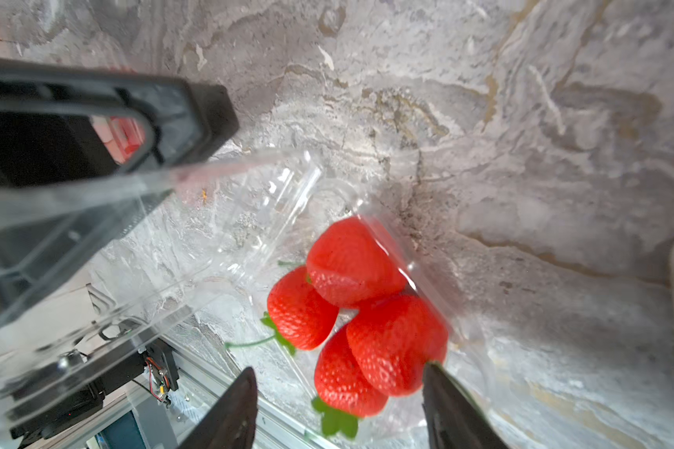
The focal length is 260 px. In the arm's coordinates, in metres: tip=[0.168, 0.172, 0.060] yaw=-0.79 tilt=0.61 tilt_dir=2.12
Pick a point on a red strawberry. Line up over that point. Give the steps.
Red strawberry: at (398, 335)
Where the gripper would land: (364, 356)
Offset right in the image ≈ 0.011 m
Offset up in the image ≈ 0.009 m
Image right, in the arm's axes = (cos(yaw), sin(yaw)) = (cos(-0.79), sin(-0.79)) = (0.704, -0.710)
Image up, in the arm's axes = (-sin(yaw), cos(yaw)) = (0.710, 0.704)
Move = offset right * image right + offset up * image up = 0.011 * (0.704, -0.710) + 0.009 * (0.710, 0.704) = (0.014, -0.001) m
Goal = tip + move = (0.168, 0.172) + (0.014, -0.001) = (0.182, 0.171) m
Length of the move = sqrt(0.014^2 + (-0.001)^2) = 0.014 m
Lined up already (within 0.02 m)? 0.014 < 0.02, so yes
